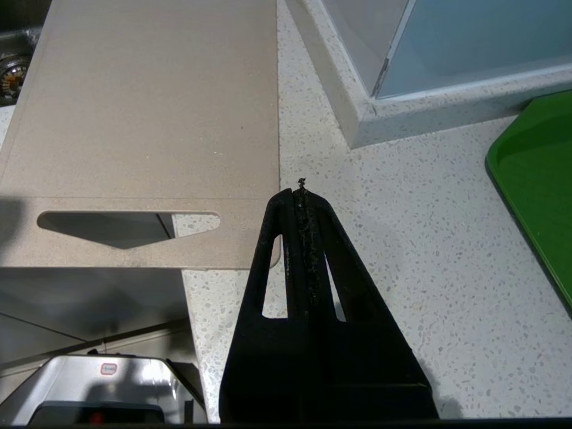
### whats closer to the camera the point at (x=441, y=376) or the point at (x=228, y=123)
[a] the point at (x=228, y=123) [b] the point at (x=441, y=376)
[b]

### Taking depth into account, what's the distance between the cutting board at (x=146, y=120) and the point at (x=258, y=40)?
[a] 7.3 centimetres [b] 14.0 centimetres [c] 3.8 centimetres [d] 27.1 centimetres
[b]

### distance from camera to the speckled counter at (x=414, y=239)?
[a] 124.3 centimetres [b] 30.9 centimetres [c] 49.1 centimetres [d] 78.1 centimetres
[b]

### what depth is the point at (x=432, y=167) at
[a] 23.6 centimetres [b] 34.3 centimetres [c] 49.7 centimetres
[b]

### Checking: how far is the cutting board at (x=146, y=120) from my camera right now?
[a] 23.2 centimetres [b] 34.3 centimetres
[b]

